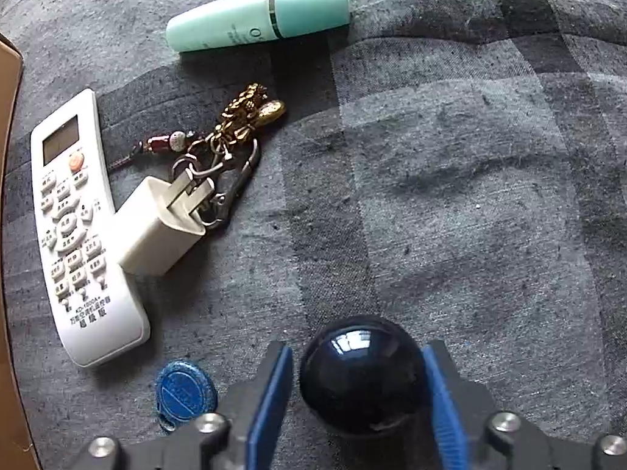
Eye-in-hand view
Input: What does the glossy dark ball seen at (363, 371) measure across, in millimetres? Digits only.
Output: 36
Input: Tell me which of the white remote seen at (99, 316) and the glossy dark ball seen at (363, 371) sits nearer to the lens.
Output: glossy dark ball
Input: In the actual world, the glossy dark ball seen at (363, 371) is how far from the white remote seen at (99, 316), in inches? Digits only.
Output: 4.3
